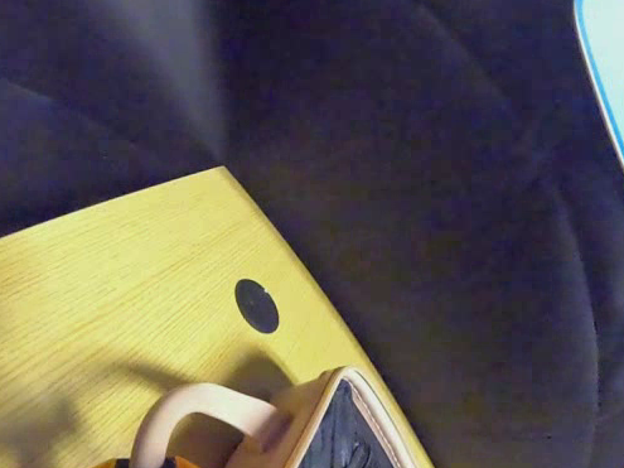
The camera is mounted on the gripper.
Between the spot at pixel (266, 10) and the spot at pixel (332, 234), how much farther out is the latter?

0.122 metres.

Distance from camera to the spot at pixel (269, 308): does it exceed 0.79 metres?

No.

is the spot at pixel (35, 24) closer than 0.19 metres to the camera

No.

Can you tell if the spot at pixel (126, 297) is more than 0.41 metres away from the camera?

No.

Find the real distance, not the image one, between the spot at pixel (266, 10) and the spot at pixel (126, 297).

0.294 metres.

